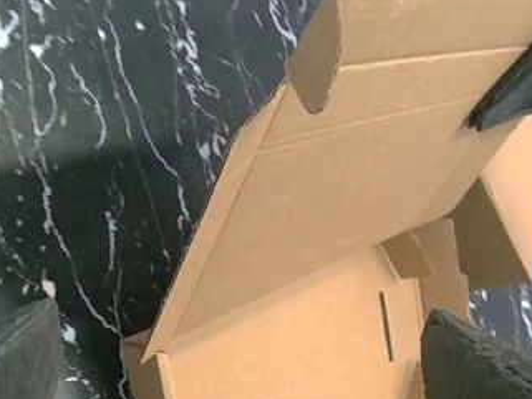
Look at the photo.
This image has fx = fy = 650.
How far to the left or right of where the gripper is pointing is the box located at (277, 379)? Right by 0.019 meters
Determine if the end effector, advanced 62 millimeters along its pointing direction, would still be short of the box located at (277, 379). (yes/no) Yes
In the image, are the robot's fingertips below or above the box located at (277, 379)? Above
